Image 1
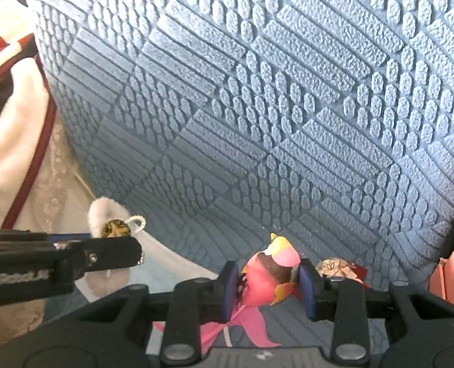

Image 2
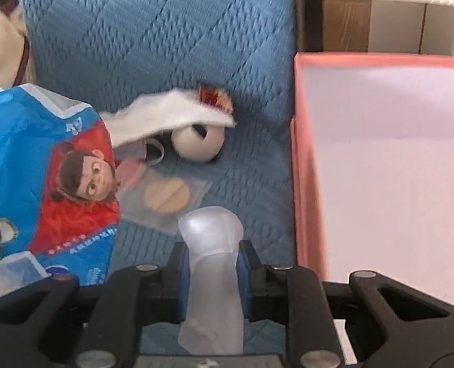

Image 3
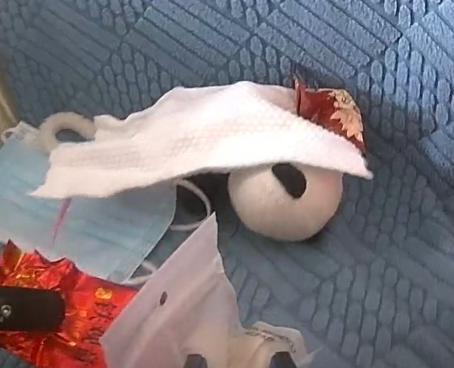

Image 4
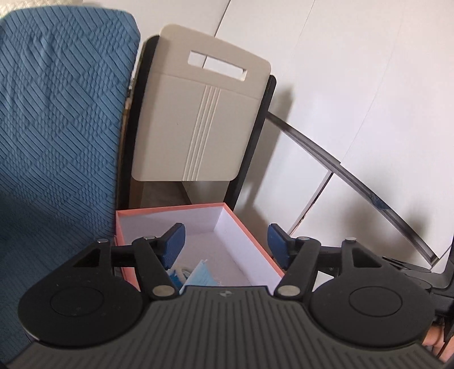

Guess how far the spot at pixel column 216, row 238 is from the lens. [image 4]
I'd estimate 62.4cm.
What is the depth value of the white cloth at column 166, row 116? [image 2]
The depth is 42.8cm.
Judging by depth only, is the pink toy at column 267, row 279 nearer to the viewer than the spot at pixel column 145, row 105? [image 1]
yes
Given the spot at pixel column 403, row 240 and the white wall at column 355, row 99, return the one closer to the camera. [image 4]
The spot at pixel column 403, row 240 sits closer.
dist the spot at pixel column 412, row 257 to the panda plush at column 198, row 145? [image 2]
approx 25.4cm
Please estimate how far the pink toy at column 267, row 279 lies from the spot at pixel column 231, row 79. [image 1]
About 12.9cm.
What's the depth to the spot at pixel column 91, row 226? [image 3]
30.7cm.
